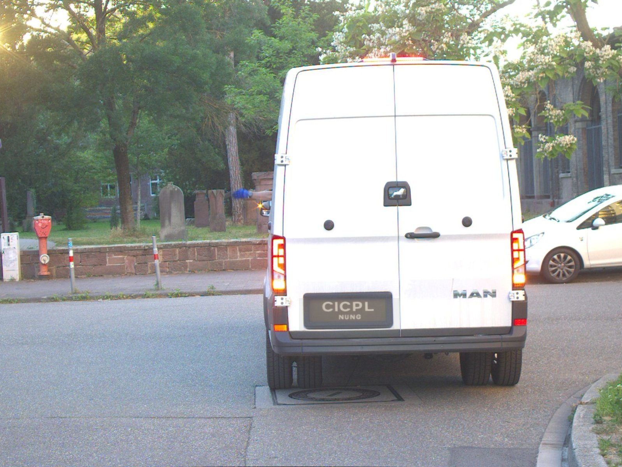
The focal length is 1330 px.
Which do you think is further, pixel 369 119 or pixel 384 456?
pixel 369 119

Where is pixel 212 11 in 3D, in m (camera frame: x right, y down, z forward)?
(-3.11, -6.96, 42.10)

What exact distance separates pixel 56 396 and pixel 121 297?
481 inches

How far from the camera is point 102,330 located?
1621cm

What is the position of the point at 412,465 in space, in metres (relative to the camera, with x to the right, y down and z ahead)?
(0.61, 1.38, 7.98)

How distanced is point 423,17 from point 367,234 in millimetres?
15139

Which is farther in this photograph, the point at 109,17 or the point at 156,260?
the point at 109,17

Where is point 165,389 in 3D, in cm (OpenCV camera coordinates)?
(-119, 127, 1087)

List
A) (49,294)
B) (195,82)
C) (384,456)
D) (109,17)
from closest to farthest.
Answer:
(384,456), (49,294), (195,82), (109,17)

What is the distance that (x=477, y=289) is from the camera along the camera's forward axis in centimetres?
970

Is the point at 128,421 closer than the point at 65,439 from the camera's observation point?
No

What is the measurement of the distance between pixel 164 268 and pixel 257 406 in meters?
16.3

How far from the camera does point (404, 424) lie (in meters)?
9.30

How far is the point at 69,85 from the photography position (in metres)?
42.7

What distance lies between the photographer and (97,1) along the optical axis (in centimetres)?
4607

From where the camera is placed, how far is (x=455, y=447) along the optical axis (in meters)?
8.53

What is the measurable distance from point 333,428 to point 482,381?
6.77 ft

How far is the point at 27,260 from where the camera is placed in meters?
26.0

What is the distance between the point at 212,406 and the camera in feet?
33.0

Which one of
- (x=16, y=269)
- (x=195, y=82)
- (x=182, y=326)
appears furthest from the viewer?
(x=195, y=82)

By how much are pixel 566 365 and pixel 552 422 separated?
2839 mm

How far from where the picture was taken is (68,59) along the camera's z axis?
42073 mm

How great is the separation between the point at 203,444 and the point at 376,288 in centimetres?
189
